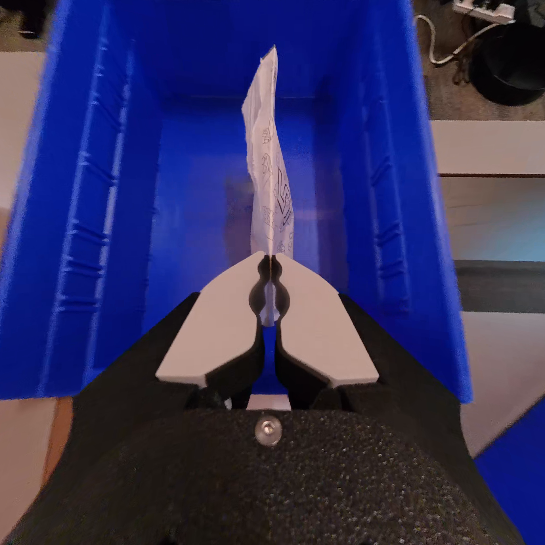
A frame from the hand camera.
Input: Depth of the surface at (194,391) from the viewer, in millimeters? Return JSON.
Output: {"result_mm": 60}
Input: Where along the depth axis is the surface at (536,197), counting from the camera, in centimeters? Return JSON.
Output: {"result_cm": 22.4}
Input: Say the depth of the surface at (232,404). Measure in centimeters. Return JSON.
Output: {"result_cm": 18.1}
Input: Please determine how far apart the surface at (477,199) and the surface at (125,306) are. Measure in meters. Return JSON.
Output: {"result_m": 0.335}
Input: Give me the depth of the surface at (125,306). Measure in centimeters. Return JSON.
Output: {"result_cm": 18.0}
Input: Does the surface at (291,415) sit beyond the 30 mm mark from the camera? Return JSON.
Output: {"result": true}
